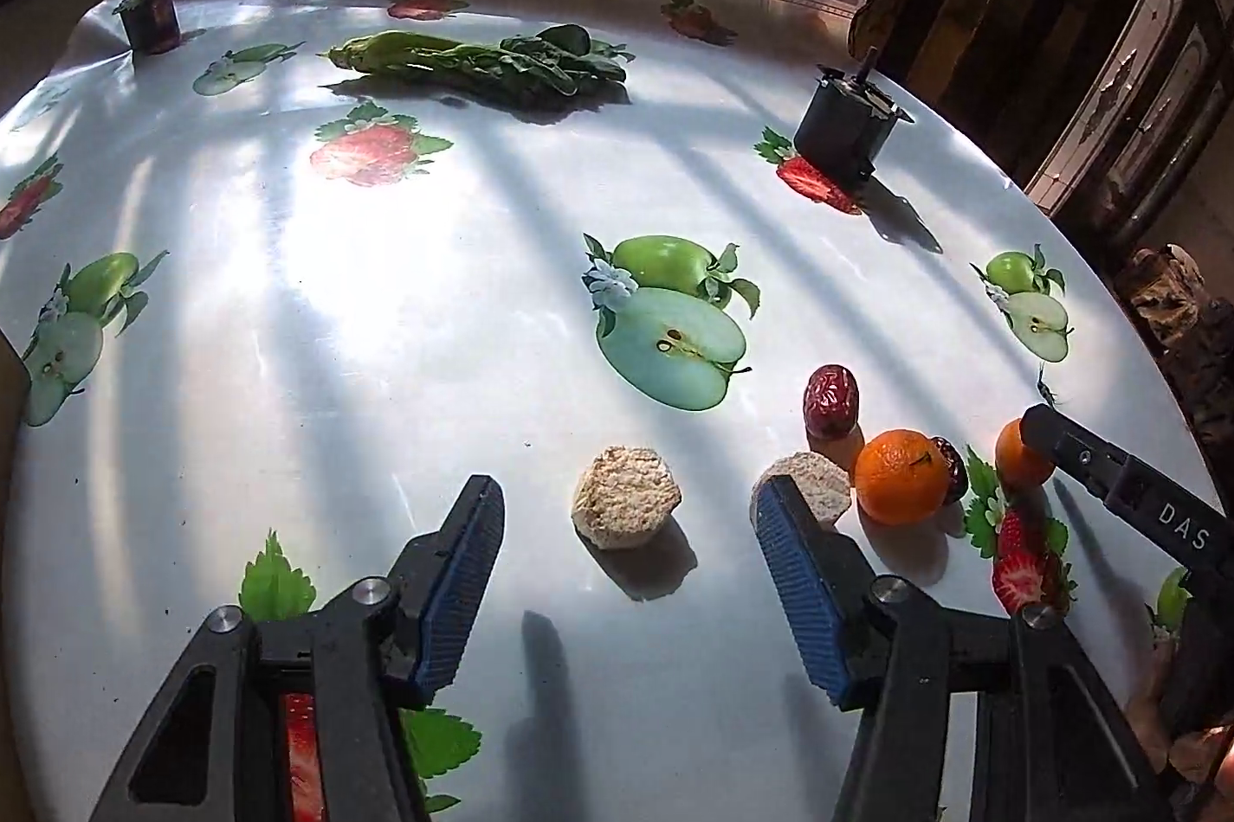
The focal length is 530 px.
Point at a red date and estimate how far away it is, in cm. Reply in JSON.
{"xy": [832, 392], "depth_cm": 17.8}
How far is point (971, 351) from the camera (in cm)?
24.3
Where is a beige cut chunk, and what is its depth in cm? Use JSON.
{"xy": [625, 494], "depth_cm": 13.9}
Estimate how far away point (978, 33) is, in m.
0.86
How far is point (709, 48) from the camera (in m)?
0.43
